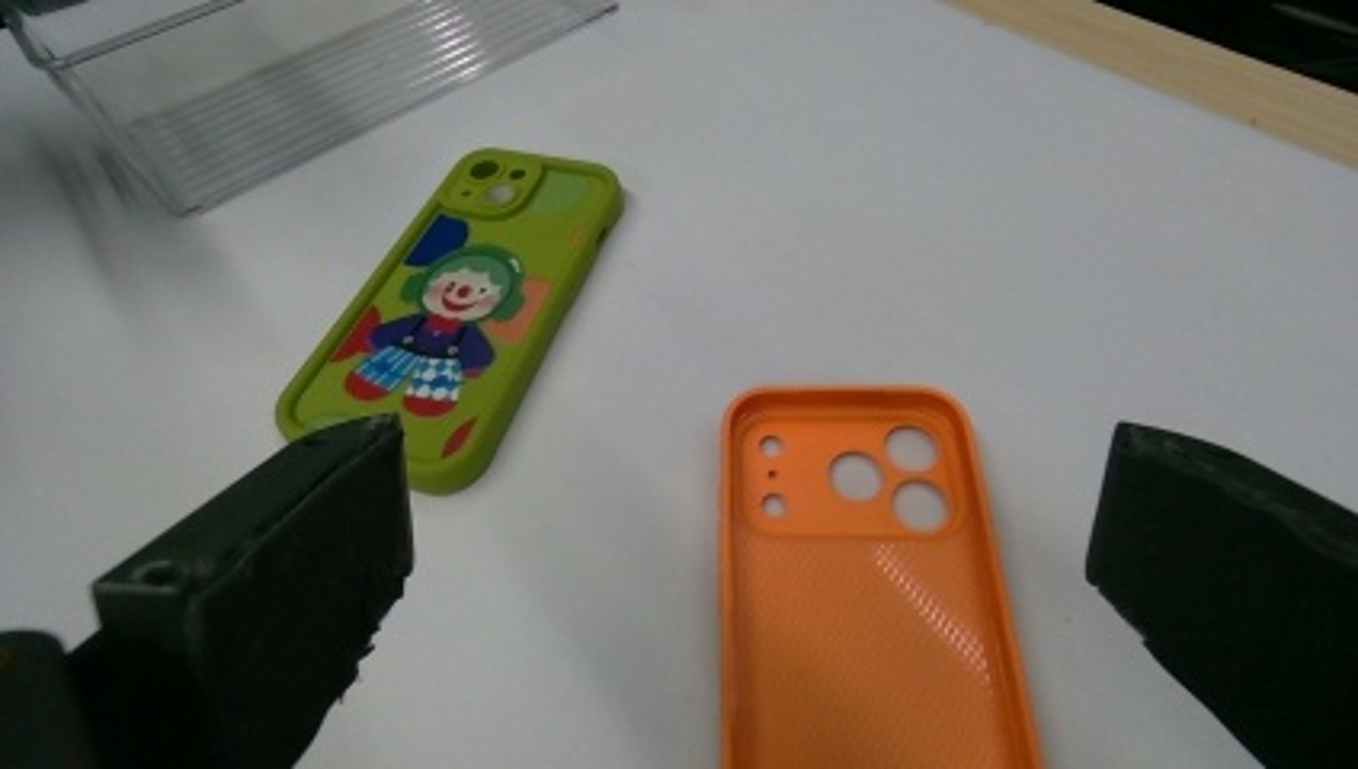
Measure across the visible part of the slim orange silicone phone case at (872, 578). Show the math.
Physical span: about 7.4 cm
Edge pixels: (725, 578), (1000, 578)
Span in pixels = 1000 - 725 = 275 px
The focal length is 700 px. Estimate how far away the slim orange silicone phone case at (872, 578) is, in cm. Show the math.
Distance from the camera = focal length * physical span / span in pixels = 700 * 7.4 / 275 = 18.8 cm
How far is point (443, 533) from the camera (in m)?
0.214
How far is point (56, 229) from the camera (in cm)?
31.1
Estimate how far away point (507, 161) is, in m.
0.297
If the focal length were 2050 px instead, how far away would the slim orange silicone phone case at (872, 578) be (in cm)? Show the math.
Distance from the camera = focal length * physical span / span in pixels = 2050 * 7.4 / 275 = 55.2 cm
